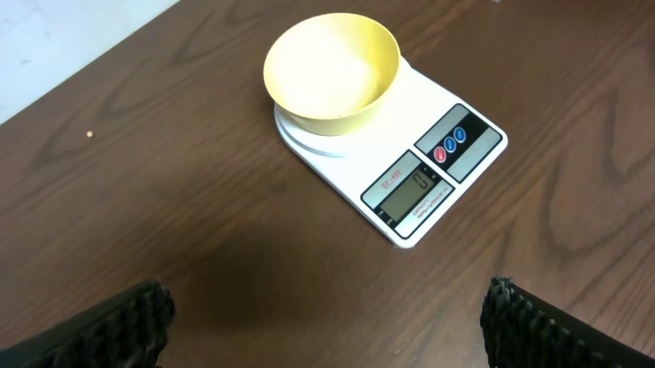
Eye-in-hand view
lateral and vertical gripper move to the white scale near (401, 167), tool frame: right 65 millimeters, down 47 millimeters
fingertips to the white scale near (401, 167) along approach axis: 208 millimeters
